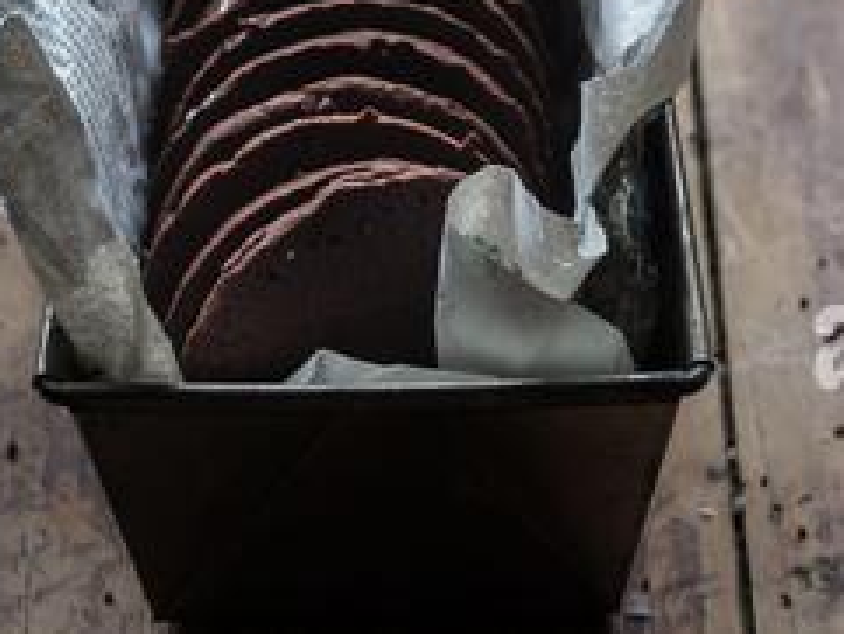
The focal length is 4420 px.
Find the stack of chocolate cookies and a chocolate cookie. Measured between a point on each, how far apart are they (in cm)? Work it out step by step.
Stack of chocolate cookies: at (362, 12), depth: about 80.1 cm
Chocolate cookie: at (330, 281), depth: about 77.2 cm
Gap in the image plane: about 4.7 cm
Depth gap = 80.1 - 77.2 = 2.9 cm
Distance = sqrt(gap in the image plane^2 + depth gap^2) = sqrt(4.7^2 + 2.9^2) = 5.5 cm
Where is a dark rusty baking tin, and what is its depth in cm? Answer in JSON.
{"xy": [393, 460], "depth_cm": 76.6}
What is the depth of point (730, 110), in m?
0.904
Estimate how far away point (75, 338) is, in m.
0.756
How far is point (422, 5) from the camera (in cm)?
80.4
